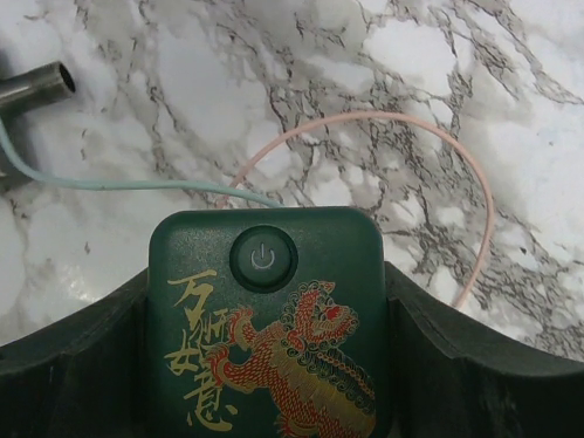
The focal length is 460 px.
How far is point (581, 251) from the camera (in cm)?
25.8
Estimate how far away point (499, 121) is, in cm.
26.7
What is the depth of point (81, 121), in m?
0.27
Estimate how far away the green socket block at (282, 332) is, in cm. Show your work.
Actual span ≈ 5.5 cm
Edges: (145, 335), (388, 330)
Span in the image = √((388 − 145)² + (335 − 330)²) = 243 px
Distance from the camera = focal length × actual span ÷ span in the image = 460 × 5.5 ÷ 243 = 10.4 cm
